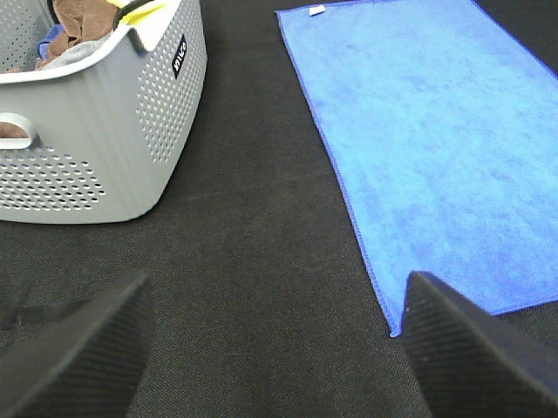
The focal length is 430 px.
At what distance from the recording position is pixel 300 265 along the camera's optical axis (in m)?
0.409

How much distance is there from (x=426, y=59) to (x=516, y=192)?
253mm

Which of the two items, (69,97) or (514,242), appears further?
(514,242)

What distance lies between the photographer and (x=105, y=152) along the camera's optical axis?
373 millimetres

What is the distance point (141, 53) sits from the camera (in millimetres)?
390

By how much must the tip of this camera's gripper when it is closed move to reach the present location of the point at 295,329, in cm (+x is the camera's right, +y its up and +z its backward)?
(1.5, -8.8, -24.8)

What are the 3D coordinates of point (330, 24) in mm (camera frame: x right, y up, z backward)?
(84, 266, -695)

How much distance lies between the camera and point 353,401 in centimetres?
33.0

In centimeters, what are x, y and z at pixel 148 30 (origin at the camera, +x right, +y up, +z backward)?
(-12.6, 15.6, -42.6)

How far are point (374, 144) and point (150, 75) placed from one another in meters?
0.263

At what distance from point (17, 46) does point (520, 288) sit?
0.651 metres

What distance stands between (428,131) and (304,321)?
11.38 inches

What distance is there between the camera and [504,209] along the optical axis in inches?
17.55

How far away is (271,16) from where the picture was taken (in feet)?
2.356

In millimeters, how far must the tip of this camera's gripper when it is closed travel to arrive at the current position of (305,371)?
253

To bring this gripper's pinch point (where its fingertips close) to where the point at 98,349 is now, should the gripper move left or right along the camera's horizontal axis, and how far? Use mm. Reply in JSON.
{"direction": "left", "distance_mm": 36}

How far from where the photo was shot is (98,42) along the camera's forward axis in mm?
512

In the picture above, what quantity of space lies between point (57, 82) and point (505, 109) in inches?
19.78

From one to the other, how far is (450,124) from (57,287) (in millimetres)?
468

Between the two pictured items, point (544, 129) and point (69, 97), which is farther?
point (544, 129)

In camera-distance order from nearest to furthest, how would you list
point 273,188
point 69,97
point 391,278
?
1. point 69,97
2. point 391,278
3. point 273,188

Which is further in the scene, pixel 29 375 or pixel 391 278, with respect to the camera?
pixel 391 278

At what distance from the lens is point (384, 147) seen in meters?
0.509

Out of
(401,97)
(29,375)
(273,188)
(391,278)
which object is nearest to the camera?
(29,375)

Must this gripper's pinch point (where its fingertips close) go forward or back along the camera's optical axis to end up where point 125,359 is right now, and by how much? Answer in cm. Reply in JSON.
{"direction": "back", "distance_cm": 2.0}

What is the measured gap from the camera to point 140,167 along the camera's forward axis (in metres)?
0.411

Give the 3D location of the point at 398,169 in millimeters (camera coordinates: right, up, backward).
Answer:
(137, 23, -486)
